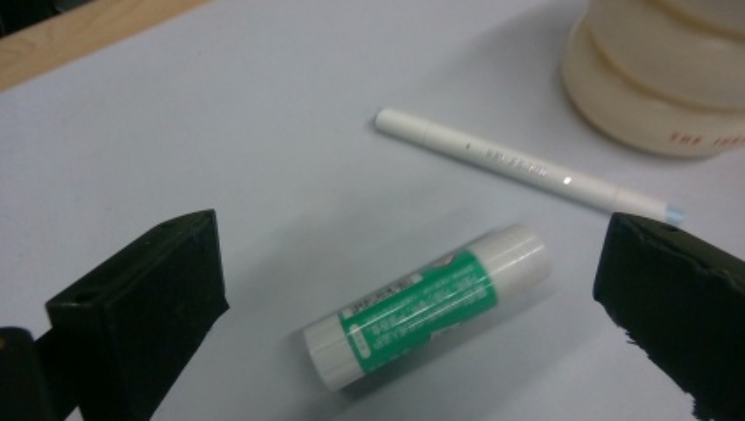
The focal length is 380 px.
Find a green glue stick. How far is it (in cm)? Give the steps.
Position in the image: (438, 297)
Edge pixels: (313, 363), (542, 243)
Span in pixels = √((542 − 313)² + (363 − 243)²) = 259 px
Actual span ≈ 9.6 cm
Distance from the camera = focal length × actual span / span in pixels = 380 × 9.6 / 259 = 14.1 cm
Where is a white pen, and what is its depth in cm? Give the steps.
Position in the image: (568, 183)
Edge pixels: (377, 118), (680, 221)
Span in pixels = √((680 − 377)² + (221 − 118)²) = 320 px
Actual span ≈ 14.4 cm
Distance from the camera = focal length × actual span / span in pixels = 380 × 14.4 / 320 = 17.1 cm
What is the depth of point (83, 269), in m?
0.183
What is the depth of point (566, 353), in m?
0.151
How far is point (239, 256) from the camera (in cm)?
18.0
